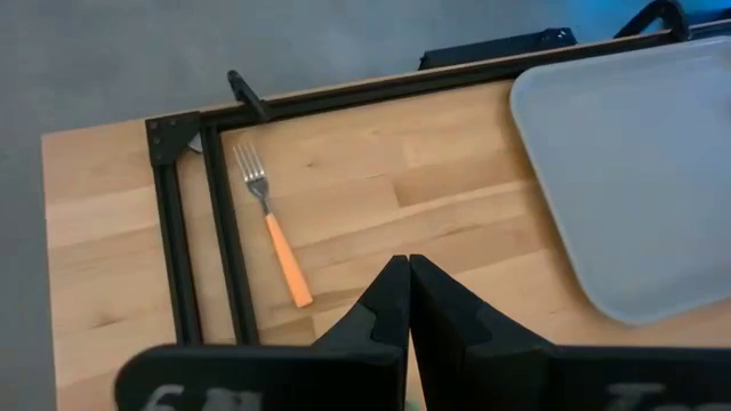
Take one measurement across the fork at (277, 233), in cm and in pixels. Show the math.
Real span ~ 20.1 cm
Edges: (243, 148), (306, 305)
Apparent span = sqrt((306 - 243)**2 + (305 - 148)**2) = 169 px
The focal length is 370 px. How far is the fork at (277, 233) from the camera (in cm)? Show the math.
Depth = focal length * real span / apparent span = 370 * 20.1 / 169 = 44.0 cm
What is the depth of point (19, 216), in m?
1.100
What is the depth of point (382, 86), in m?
0.488
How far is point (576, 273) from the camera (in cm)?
44.4
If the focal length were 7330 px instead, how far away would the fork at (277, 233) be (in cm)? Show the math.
Depth = focal length * real span / apparent span = 7330 * 20.1 / 169 = 871.8 cm
